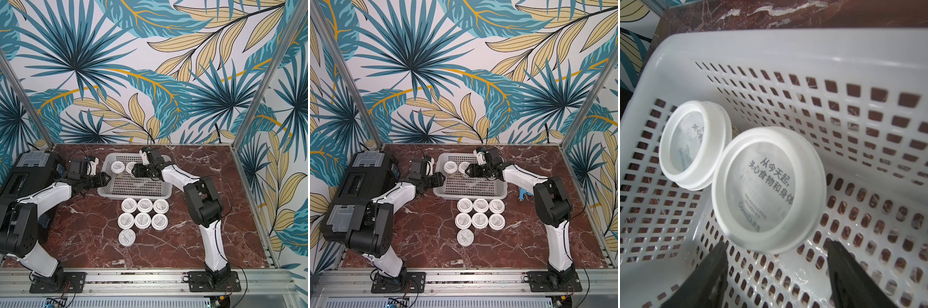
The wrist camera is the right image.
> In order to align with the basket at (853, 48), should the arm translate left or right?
Right
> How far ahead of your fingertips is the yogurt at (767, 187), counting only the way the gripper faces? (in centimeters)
About 2.0 centimeters
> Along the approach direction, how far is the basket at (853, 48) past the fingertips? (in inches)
About 0.6 inches
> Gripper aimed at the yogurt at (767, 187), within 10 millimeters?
No
